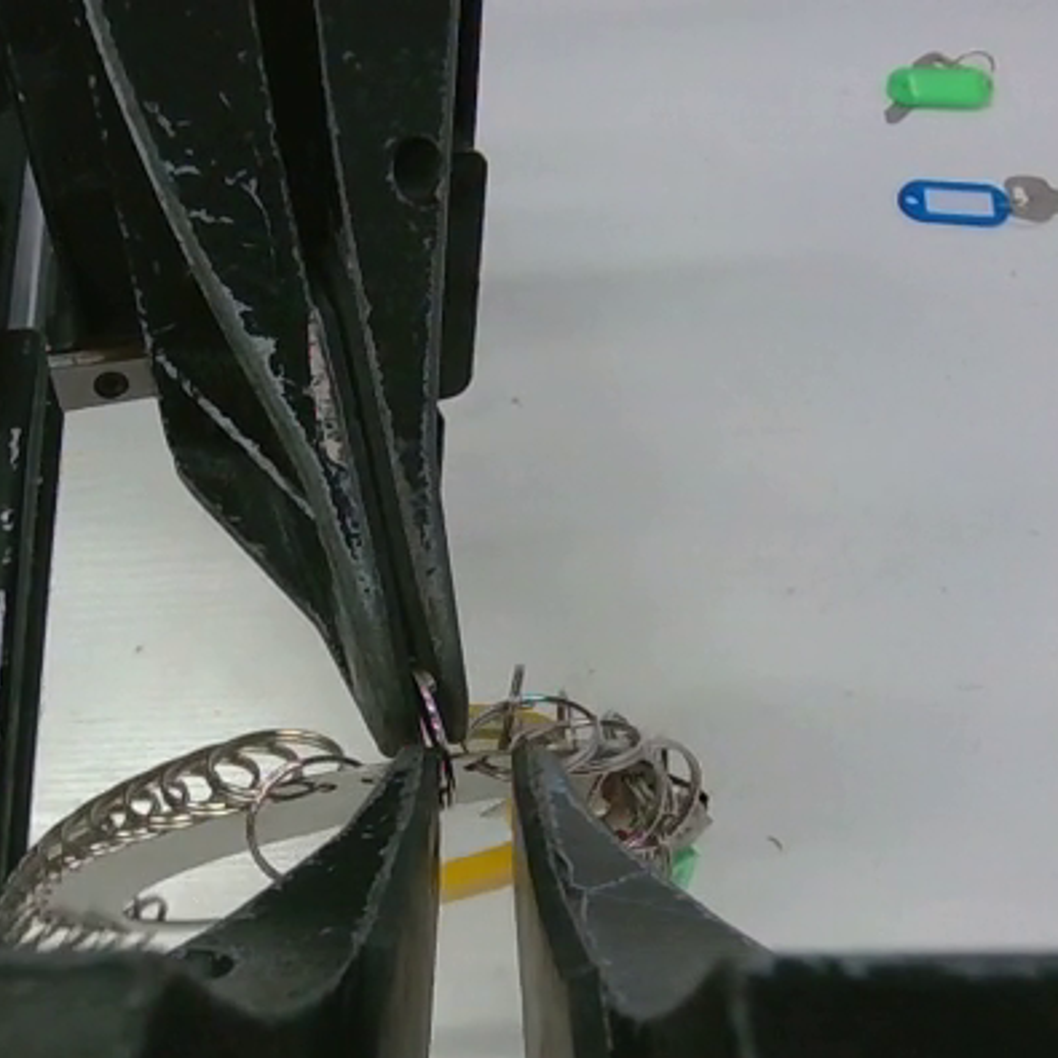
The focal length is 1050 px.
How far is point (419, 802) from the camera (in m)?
0.118
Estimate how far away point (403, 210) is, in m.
0.140
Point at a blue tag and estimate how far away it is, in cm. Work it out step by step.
Position in the image: (960, 202)
Endpoints: (898, 199), (1010, 207)
Size in pixels = sqrt((1010 - 898)^2 + (207 - 199)^2) = 112 px
Physical size: about 5.0 cm
Depth = focal length * physical size / size in pixels = 1050 * 5.0 / 112 = 46.9 cm
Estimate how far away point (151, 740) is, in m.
0.352
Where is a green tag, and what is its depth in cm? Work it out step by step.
Position in the image: (938, 87)
Endpoints: (887, 85), (992, 85)
Size in pixels = 992 - 887 = 105 px
Physical size: about 4.9 cm
Depth = focal length * physical size / size in pixels = 1050 * 4.9 / 105 = 49.0 cm
